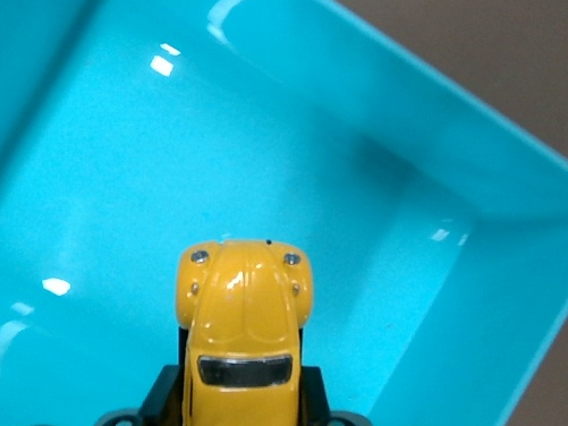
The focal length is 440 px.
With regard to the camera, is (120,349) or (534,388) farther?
(534,388)

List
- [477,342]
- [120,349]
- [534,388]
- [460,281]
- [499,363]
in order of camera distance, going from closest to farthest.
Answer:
[499,363], [477,342], [120,349], [460,281], [534,388]

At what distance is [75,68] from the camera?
0.274 meters

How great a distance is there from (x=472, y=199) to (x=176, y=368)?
0.791 feet

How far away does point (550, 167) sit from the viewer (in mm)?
226

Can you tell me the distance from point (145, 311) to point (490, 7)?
317 millimetres

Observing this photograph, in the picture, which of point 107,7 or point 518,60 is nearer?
point 107,7

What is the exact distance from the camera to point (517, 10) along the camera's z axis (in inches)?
12.60

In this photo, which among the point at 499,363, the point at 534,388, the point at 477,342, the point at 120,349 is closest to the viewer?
the point at 499,363

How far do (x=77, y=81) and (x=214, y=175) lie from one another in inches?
4.08

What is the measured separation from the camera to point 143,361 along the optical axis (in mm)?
282

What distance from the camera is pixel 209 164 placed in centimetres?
28.8

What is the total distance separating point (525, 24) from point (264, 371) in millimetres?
316

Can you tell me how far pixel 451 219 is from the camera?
1.036ft

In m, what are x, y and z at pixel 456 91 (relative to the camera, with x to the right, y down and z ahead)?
(0.081, -0.057, 0.209)

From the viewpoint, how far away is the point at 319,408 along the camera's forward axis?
0.414ft

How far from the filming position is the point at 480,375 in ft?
0.801

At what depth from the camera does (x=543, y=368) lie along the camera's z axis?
329mm

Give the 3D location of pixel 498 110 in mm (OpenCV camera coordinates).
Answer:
(152, -73, 318)

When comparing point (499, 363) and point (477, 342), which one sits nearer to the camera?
point (499, 363)

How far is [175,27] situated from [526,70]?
247 millimetres

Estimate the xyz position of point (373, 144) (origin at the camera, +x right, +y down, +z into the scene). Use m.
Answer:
(0.061, -0.047, 0.305)

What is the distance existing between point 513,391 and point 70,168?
0.929 ft
